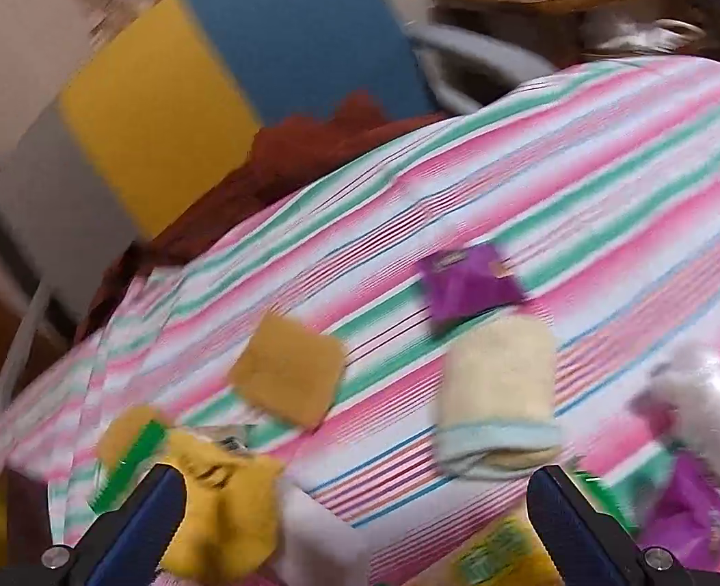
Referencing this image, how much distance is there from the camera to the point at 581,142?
1.036 ft

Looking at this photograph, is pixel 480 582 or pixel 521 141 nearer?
pixel 480 582

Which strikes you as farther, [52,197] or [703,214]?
[52,197]

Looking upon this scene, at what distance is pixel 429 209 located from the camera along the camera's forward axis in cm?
33.7

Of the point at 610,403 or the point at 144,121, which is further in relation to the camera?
the point at 144,121

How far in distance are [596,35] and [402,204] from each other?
76.1cm

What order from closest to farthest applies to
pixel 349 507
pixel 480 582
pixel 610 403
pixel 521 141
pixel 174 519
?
pixel 174 519 < pixel 480 582 < pixel 610 403 < pixel 349 507 < pixel 521 141

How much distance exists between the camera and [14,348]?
78.1 cm

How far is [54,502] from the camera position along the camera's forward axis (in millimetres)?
310

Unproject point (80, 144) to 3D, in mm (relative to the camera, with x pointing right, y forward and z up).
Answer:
(-658, 802, 379)

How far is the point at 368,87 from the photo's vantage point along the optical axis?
83.8 cm

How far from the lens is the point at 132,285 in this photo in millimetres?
510

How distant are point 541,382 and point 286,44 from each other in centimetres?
85.4

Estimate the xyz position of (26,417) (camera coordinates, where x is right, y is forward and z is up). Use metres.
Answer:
(-0.497, 0.460, -0.166)

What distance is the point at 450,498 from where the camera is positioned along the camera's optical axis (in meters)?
0.186

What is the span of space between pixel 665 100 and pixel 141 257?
2.589ft

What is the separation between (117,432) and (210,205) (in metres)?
0.692

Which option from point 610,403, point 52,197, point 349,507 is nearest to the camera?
point 610,403

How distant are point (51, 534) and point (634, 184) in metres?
0.602

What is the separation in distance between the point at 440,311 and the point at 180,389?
0.228 metres

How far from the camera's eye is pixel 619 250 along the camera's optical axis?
0.235 m

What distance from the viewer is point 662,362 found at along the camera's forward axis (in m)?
0.179

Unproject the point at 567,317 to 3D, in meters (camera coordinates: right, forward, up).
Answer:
(0.120, 0.224, -0.011)
